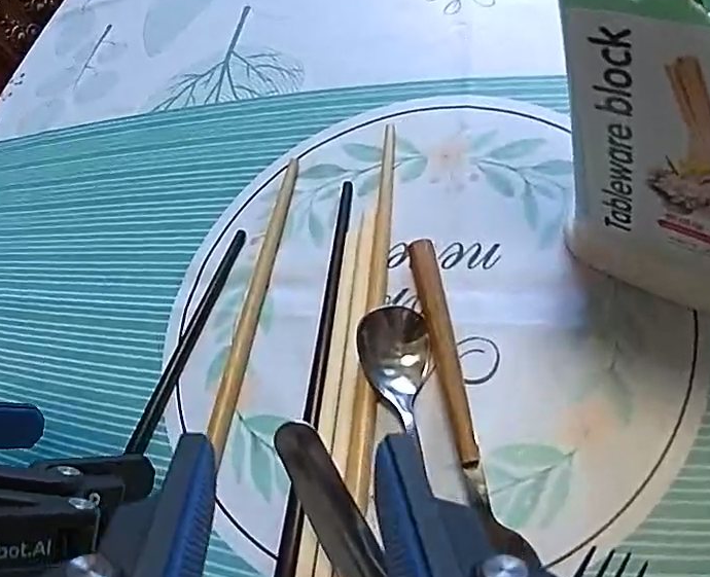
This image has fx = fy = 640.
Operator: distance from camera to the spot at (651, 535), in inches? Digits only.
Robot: 6.0
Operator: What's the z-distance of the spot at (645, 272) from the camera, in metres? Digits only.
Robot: 0.180
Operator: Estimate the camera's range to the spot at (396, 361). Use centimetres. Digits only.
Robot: 19.6
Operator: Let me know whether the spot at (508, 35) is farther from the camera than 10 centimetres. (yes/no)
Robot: yes
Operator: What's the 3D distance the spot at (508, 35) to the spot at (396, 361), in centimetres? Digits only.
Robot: 16.1
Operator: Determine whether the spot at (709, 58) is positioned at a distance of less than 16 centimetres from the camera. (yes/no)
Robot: yes
